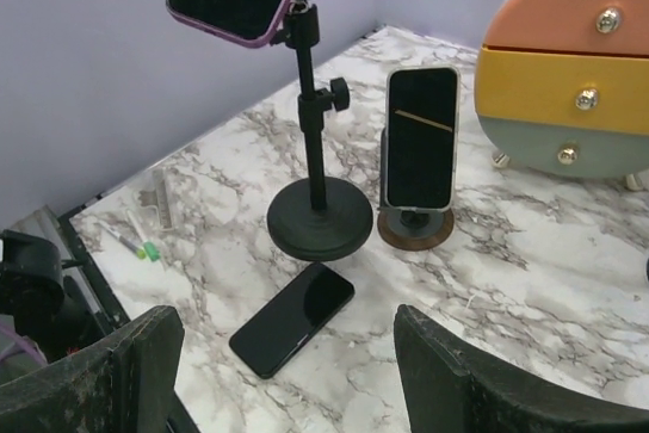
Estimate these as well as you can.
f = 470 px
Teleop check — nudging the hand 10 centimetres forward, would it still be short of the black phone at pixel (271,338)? Yes.
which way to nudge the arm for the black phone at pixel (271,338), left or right left
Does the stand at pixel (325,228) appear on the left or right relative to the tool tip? right
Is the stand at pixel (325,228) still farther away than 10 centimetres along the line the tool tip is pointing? Yes.
